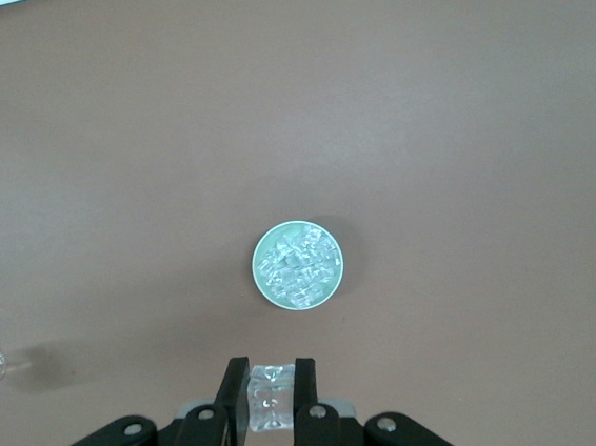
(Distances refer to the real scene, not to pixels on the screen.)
Operator: Give an estimate of the distance between the point at x=460, y=60 and the point at x=145, y=221. No need to be exact.
Robot: around 55cm
Operator: How far is the point at x=460, y=60 from me, looking through this camera? No need to be exact.
Robot: around 62cm
Operator: how far between the point at x=59, y=241 and the point at x=483, y=215
No need to be exact.
Robot: around 68cm
Operator: Please report the distance between the lens and the point at x=354, y=246. No need to be exact.
Robot: around 65cm
